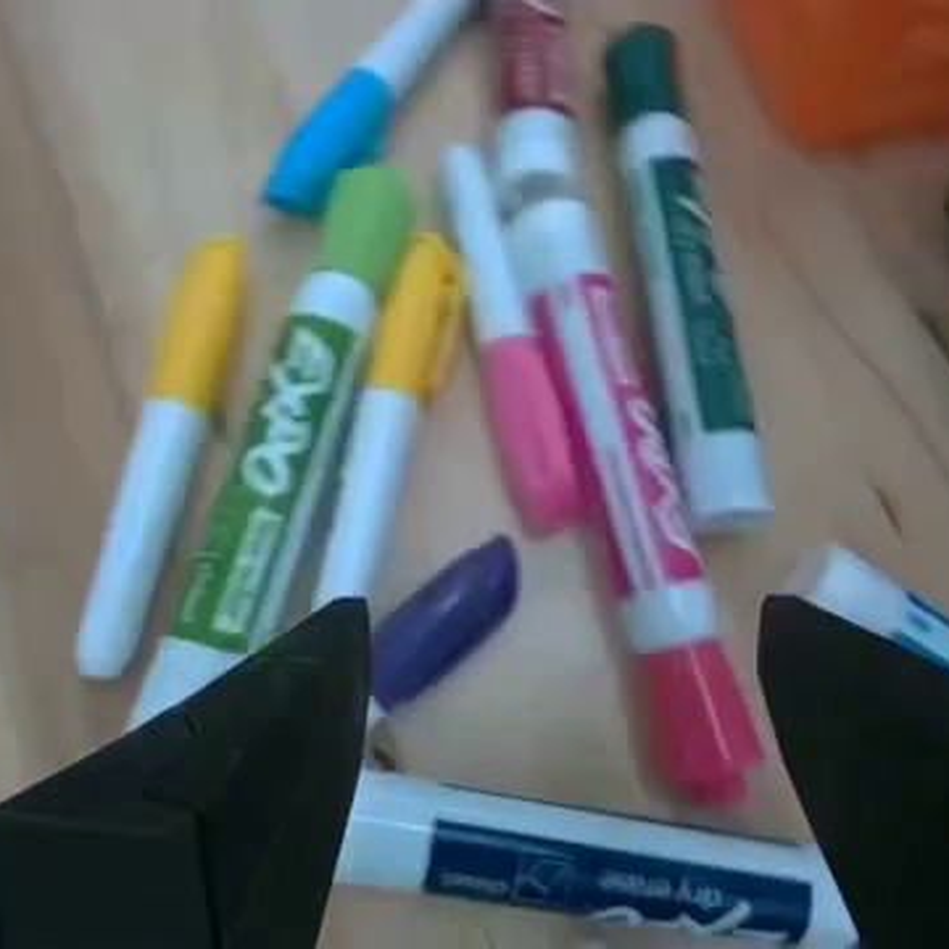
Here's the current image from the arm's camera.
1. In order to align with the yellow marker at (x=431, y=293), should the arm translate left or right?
Left, as far as I can tell.
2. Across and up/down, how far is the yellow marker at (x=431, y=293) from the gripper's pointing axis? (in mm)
It's 21 mm left and 30 mm up in the gripper's frame.
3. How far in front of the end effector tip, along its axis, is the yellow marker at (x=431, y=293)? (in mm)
Looks like 80 mm.
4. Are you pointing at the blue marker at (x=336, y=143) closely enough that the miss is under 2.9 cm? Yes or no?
no
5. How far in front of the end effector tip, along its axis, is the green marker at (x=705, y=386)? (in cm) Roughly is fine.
7 cm.
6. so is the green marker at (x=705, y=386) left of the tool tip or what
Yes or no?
no
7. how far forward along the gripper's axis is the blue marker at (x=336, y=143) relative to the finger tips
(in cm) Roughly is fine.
Around 10 cm forward.
